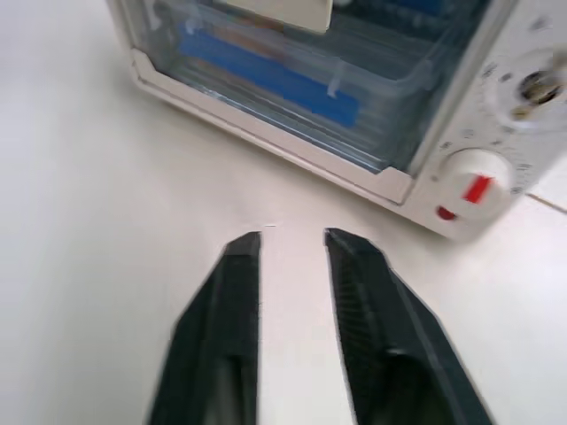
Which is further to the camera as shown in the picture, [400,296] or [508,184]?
[508,184]

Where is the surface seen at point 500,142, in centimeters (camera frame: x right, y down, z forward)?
(11.6, -3.6, 18.0)

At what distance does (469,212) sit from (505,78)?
0.271 ft

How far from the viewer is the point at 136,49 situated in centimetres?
28.9

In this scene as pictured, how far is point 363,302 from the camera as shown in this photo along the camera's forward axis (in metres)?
0.066

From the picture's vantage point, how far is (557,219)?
0.263 m

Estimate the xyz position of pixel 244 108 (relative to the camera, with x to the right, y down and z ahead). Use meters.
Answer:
(-0.028, -0.083, 0.282)

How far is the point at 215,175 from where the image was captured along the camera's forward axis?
29.2 cm

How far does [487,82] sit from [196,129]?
23.7 centimetres

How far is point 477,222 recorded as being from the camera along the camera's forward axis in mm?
224

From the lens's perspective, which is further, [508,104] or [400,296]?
[508,104]

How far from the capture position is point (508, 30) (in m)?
0.148

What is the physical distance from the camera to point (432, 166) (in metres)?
0.217

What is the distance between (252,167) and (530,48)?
199 millimetres

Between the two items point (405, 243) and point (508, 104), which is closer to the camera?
point (508, 104)

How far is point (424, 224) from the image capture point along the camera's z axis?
247 mm

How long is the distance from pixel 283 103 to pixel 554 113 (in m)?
0.181
